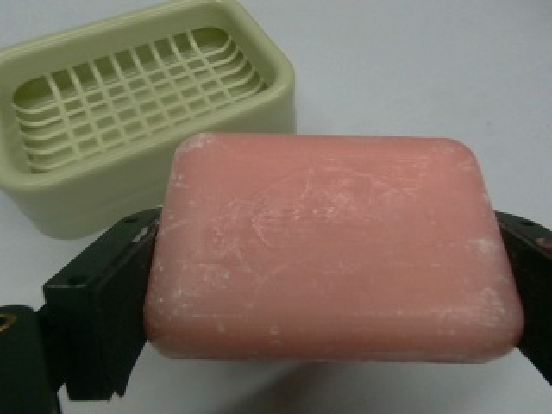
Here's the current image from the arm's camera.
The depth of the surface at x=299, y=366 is 12.8 cm.
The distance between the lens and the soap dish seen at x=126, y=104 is 17.3 cm.
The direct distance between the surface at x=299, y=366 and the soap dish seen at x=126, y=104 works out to 13.5 cm.
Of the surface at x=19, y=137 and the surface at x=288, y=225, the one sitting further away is the surface at x=19, y=137.
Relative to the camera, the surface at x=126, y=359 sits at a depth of 7.1 cm.
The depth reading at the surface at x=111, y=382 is 6.7 cm.
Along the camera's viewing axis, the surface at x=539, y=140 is 18.1 cm out.
